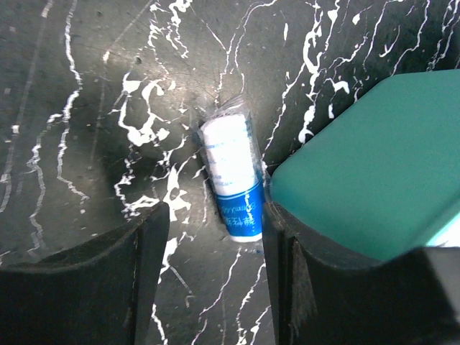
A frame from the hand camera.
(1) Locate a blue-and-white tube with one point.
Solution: [233, 183]
